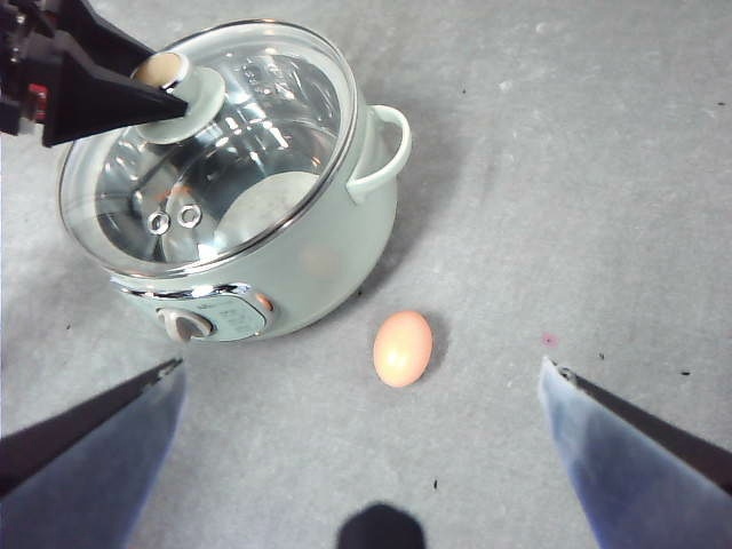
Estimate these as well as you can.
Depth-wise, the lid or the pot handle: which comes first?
The closer one is the pot handle.
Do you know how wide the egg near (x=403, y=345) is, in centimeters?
That'd be about 4.3 centimeters.
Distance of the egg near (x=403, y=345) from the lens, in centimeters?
37.3 centimeters from the camera.
